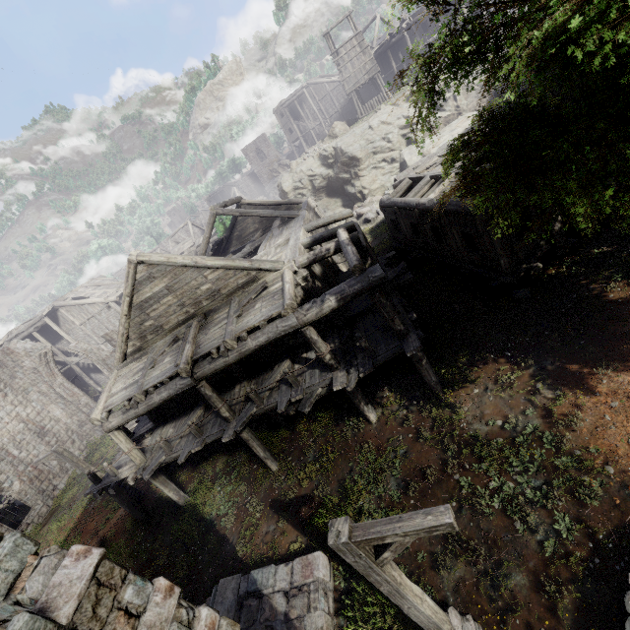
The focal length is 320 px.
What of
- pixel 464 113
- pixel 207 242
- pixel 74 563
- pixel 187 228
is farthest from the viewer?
pixel 187 228

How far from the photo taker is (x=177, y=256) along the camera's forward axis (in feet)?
36.7

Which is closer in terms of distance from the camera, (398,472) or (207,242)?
(398,472)

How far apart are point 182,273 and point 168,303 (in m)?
1.49

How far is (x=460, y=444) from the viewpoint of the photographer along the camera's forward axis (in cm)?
879

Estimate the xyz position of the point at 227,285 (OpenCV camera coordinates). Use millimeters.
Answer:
(-3211, -1070, 11609)

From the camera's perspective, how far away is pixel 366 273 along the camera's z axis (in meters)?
8.99

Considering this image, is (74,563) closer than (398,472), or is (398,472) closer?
(74,563)

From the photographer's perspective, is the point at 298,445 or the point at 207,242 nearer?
the point at 298,445

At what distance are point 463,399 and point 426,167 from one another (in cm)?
1446

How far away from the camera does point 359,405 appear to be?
35.2 feet

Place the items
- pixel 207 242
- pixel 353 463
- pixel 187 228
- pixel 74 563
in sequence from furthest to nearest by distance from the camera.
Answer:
pixel 187 228 → pixel 207 242 → pixel 353 463 → pixel 74 563

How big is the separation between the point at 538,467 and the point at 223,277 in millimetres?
10645

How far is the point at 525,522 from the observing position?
6.76 metres

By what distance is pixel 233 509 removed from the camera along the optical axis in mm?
11930

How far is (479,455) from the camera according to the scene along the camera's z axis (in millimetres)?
8227

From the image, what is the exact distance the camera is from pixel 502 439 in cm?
823

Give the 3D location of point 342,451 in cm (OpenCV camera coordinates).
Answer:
(94, 472, 1090)

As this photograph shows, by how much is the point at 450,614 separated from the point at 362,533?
350 centimetres

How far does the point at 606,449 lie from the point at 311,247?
1129cm

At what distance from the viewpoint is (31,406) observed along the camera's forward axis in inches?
925

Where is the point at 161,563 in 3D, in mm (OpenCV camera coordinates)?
(-5706, 9265, 11742)

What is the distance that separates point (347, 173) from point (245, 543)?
1115 inches
